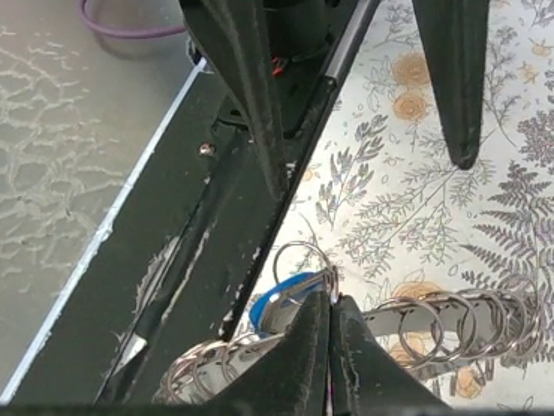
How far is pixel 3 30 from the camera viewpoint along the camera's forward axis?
0.62 m

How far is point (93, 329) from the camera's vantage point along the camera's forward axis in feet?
1.36

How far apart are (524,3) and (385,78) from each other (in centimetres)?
14.9

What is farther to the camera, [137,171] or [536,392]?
[137,171]

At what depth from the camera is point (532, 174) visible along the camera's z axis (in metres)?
0.41

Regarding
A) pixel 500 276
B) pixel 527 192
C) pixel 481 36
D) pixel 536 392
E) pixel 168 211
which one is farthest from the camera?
pixel 168 211

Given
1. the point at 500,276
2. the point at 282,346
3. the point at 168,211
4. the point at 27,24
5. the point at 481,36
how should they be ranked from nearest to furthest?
1. the point at 282,346
2. the point at 481,36
3. the point at 500,276
4. the point at 168,211
5. the point at 27,24

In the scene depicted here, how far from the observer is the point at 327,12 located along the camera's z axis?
0.52 metres

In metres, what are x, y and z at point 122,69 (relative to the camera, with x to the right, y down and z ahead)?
(-0.140, -0.126, 0.557)

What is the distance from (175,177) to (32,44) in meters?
0.24

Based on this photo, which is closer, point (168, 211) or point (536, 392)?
point (536, 392)

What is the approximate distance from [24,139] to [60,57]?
3.89 inches

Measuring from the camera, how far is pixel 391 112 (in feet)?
1.54

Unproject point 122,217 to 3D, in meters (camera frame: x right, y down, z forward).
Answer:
(-0.118, 0.008, 0.464)

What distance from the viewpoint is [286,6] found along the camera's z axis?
0.45 meters

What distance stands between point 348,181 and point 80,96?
0.26 metres

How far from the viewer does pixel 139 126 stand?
513mm

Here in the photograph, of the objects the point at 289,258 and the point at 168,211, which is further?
the point at 168,211

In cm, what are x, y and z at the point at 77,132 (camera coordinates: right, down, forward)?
(-17.0, -6.4, 52.4)

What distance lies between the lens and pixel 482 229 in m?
0.40

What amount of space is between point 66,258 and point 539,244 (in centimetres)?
34.3

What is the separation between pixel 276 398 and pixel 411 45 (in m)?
0.47

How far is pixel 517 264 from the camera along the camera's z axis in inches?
14.96
